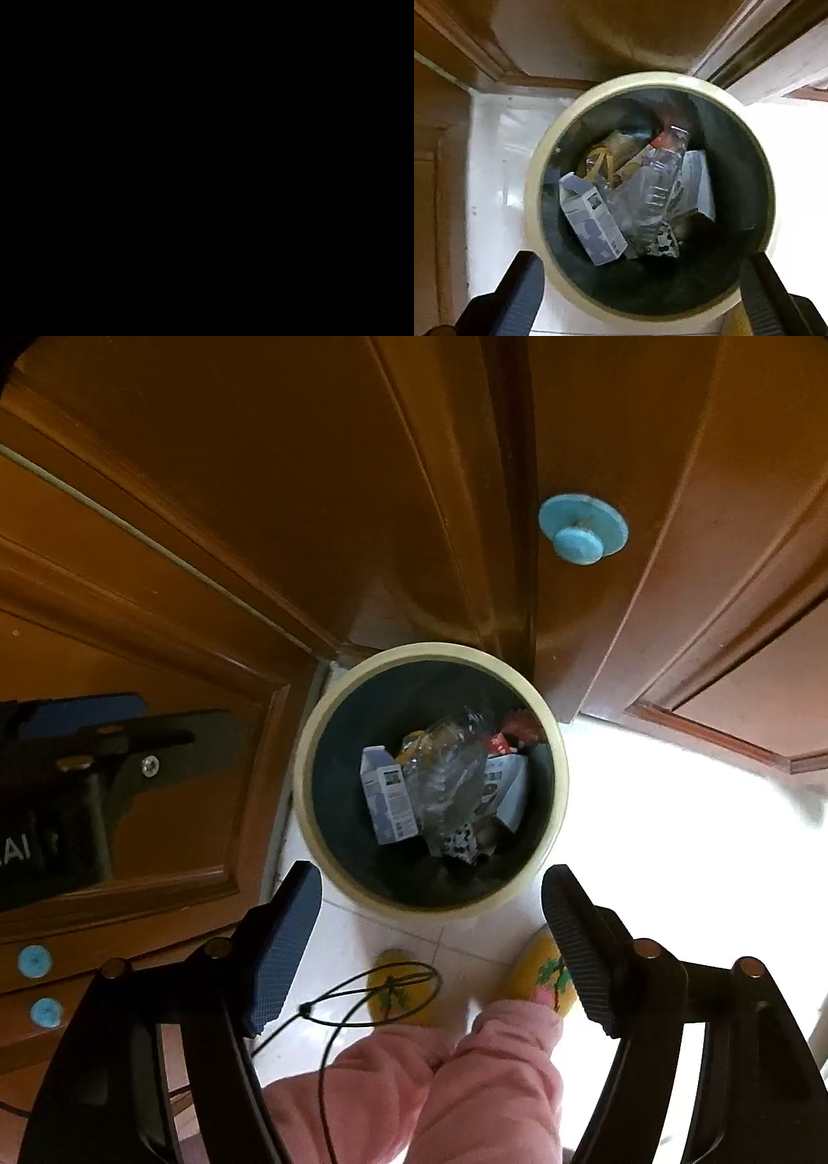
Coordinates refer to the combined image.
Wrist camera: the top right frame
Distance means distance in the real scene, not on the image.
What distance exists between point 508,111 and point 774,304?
1.920ft

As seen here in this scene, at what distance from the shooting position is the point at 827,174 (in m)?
0.620

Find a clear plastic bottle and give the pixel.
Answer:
(661, 178)

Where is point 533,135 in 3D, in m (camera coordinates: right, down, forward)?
(-0.140, -0.051, 0.621)

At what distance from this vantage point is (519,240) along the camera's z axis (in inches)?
24.83

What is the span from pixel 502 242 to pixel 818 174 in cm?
54.8

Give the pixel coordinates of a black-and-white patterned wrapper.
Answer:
(664, 243)

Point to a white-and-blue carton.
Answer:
(593, 227)

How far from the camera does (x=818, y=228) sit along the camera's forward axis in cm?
62.2

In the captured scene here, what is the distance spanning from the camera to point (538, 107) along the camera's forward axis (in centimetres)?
61.8

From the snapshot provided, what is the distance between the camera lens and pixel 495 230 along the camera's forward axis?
627 mm

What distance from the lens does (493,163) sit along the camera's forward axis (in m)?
0.622

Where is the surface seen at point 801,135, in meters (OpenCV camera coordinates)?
(0.306, -0.055, 0.618)

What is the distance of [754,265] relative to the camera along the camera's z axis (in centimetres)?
10.3

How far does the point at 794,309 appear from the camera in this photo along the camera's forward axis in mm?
84
